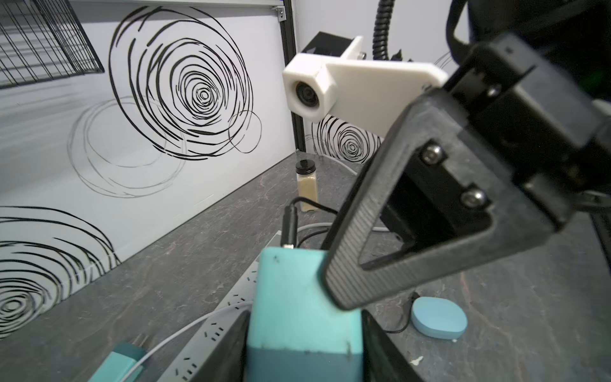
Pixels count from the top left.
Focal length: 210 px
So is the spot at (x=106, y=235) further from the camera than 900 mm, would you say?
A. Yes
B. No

B

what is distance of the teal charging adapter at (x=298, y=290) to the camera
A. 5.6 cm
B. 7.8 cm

B

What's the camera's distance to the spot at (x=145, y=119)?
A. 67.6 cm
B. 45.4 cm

B

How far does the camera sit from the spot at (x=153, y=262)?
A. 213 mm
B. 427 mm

B

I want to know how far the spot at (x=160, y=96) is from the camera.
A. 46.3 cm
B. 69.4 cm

A

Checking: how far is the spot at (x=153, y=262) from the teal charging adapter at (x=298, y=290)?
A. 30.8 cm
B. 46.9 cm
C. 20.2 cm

B

